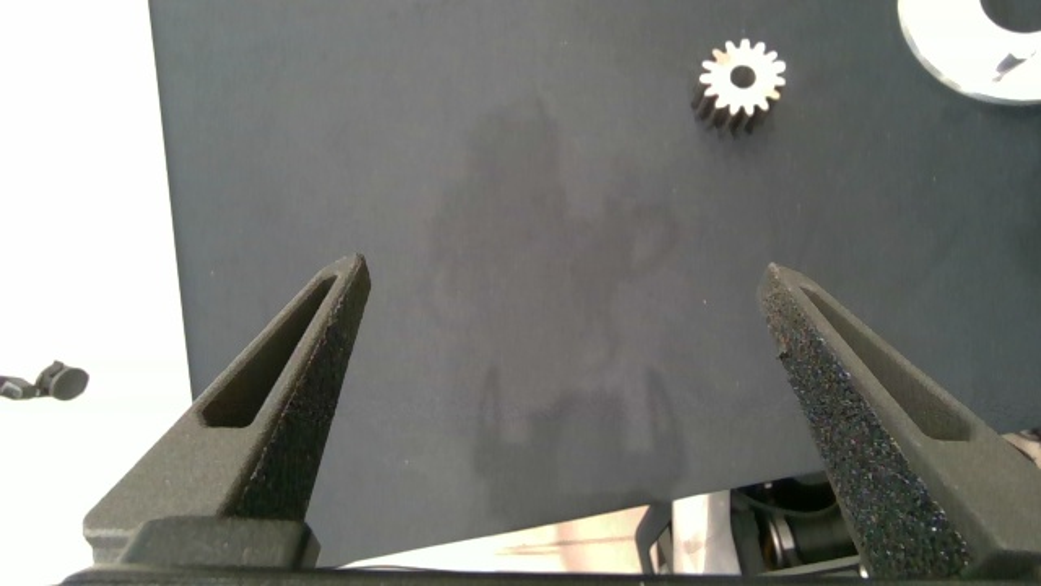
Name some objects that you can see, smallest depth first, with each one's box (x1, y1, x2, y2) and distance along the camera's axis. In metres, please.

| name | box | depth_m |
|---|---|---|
| metal gear | [693, 39, 786, 132] | 0.337 |
| white ring | [898, 0, 1041, 104] | 0.339 |

